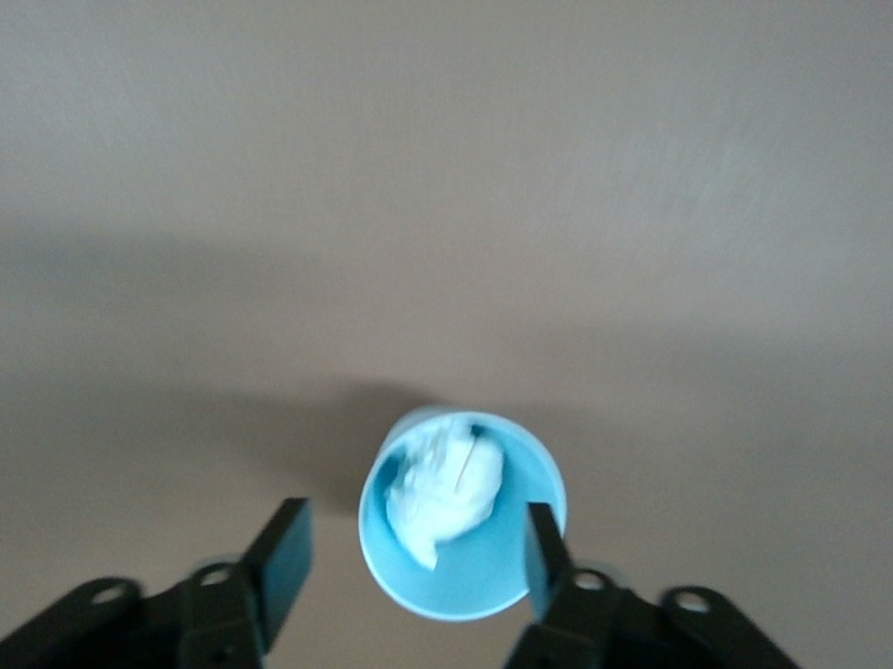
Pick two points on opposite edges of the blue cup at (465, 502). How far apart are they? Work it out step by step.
Real size ~ 8.7 cm
Opposite edges: (414, 612), (506, 418)
Size in the image = sqrt((506 - 414)**2 + (612 - 418)**2) = 215 px
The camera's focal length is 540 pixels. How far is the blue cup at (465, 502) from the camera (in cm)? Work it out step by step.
Distance = focal length * real size / size in the image = 540 * 8.7 / 215 = 21.9 cm
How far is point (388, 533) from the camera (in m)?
0.241
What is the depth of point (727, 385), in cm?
27.6
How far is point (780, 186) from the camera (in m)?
0.255
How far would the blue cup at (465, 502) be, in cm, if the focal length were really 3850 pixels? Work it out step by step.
Distance = focal length * real size / size in the image = 3850 * 8.7 / 215 = 155.8 cm
